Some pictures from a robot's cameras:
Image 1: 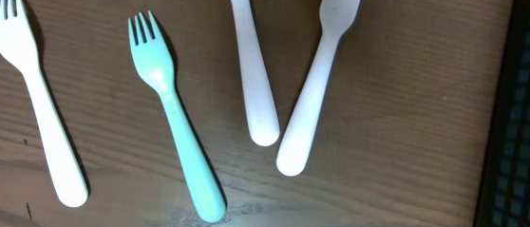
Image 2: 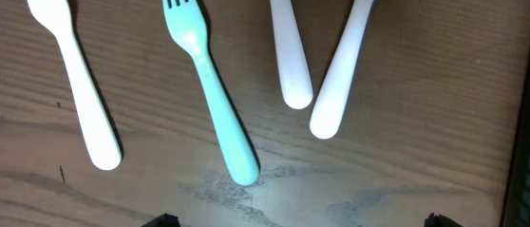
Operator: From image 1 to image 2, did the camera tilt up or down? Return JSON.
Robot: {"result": "down"}
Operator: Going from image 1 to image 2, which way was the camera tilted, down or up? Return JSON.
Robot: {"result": "down"}
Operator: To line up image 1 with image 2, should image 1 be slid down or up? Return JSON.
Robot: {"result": "up"}
